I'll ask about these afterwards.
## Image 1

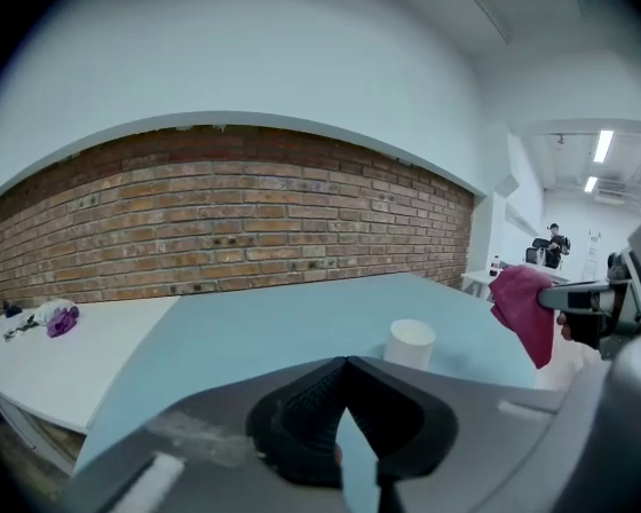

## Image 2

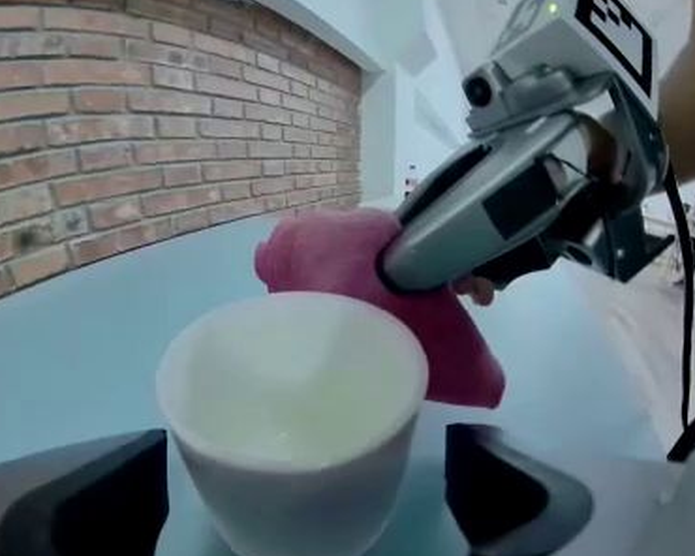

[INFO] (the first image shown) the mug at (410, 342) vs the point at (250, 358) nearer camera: the mug at (410, 342)
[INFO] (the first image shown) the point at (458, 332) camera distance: 0.36 metres
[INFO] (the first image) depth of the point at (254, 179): 0.65 metres
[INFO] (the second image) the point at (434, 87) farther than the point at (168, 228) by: 1.75 metres
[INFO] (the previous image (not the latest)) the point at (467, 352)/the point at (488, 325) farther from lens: the point at (488, 325)
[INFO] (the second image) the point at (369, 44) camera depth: 1.05 metres
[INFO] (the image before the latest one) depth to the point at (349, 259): 0.85 metres
